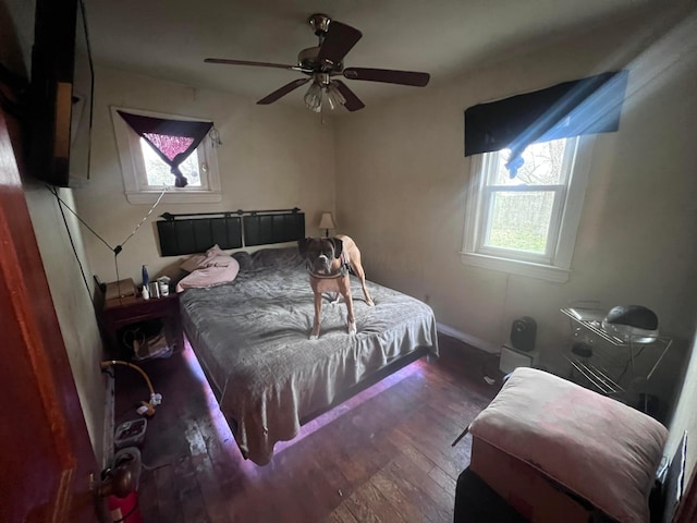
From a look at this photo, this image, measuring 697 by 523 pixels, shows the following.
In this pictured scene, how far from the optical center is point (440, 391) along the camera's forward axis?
219cm

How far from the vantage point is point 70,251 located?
1.81 m

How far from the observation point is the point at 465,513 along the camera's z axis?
104 centimetres

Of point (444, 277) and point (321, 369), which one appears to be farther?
point (444, 277)

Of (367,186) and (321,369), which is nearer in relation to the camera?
(321,369)

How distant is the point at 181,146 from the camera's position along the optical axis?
2.91 meters

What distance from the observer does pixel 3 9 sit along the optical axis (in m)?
0.94

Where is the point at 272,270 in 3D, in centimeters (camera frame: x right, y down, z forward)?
(-93, 11, 340)

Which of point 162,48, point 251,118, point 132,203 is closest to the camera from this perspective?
point 162,48

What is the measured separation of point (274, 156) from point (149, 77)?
139 centimetres

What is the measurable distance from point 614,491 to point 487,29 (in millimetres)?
2456

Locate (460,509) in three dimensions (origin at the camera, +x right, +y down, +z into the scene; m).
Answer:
(0.43, 0.95, 1.06)

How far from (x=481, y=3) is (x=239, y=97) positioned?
2.58 meters

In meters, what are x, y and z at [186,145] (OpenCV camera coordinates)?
(-1.71, -1.23, 2.93)

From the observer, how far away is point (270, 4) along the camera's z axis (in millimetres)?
1616

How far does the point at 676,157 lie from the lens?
166 cm

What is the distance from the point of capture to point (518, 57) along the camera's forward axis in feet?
7.18

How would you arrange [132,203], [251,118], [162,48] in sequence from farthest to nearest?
[251,118], [132,203], [162,48]

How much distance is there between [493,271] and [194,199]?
320cm

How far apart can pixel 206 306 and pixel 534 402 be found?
235 cm

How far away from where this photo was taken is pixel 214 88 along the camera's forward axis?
296 cm

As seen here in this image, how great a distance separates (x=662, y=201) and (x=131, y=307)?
4.02 metres

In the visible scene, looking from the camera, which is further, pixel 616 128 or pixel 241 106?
pixel 241 106
